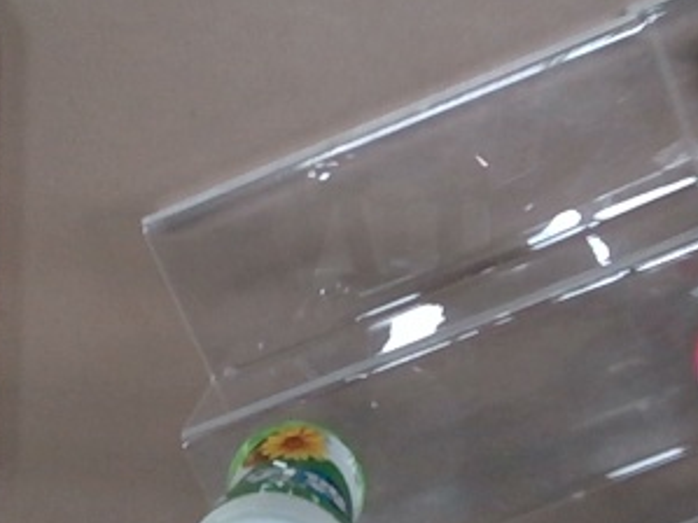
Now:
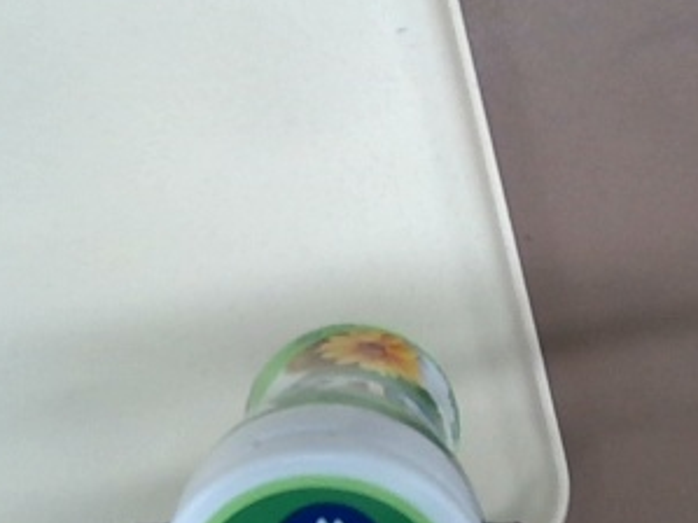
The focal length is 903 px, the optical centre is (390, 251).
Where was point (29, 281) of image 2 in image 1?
out of view
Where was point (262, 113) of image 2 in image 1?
out of view
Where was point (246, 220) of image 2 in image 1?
out of view
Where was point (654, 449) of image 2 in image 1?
[52, 479]
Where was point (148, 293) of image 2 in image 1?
out of view
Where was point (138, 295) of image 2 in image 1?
out of view
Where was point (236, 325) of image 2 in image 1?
out of view
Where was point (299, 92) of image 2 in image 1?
out of view
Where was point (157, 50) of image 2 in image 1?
out of view
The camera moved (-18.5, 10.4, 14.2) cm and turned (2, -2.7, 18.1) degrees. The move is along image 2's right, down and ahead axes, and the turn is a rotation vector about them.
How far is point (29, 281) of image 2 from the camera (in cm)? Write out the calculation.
Match in image 1: out of view, so can't triangulate
Depth ≈ 29.3 cm
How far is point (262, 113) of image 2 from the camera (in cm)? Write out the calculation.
Match in image 1: out of view, so can't triangulate
Depth ≈ 28.3 cm
